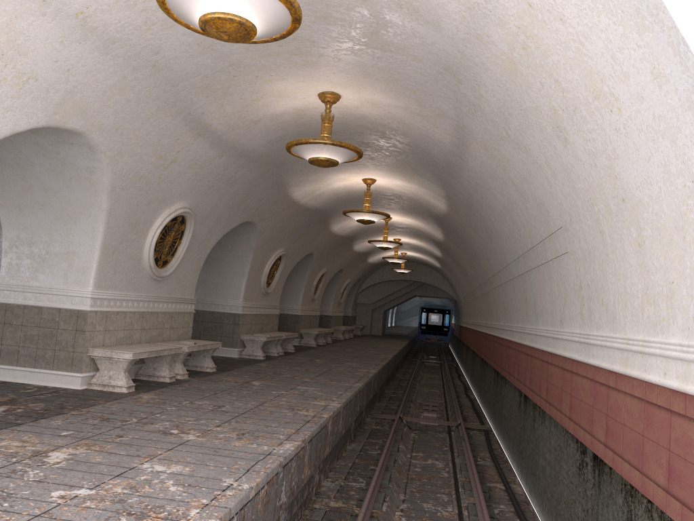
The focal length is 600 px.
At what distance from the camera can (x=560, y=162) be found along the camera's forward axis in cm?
494

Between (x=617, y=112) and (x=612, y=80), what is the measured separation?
8.6 inches

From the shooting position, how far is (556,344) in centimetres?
641

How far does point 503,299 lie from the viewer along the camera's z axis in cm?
1133

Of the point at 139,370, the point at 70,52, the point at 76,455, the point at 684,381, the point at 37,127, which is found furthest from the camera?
the point at 139,370

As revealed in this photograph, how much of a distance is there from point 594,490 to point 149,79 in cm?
577

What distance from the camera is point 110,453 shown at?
4.63 meters

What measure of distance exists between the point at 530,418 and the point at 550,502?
1.79m

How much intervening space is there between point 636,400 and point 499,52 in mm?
2702

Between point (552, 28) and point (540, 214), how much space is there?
9.53ft

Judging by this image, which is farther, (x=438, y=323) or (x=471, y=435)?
(x=438, y=323)

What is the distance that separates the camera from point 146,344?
8.72m

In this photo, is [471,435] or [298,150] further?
[471,435]

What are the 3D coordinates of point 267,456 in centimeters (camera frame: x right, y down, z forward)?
(-66, 161, 495)

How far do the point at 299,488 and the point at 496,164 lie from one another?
4157 millimetres

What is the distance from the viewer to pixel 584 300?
5.25 meters

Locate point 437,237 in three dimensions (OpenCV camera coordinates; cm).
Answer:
(271, -68, 1802)

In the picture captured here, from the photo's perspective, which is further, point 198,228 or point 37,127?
point 198,228

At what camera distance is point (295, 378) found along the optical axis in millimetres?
10453

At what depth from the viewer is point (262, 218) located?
12.4 metres

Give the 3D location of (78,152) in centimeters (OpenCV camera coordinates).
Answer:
(-302, -122, 678)

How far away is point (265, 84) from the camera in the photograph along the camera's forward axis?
24.1ft

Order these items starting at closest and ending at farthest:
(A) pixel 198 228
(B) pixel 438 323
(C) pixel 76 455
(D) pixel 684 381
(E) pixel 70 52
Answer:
(D) pixel 684 381
(C) pixel 76 455
(E) pixel 70 52
(A) pixel 198 228
(B) pixel 438 323
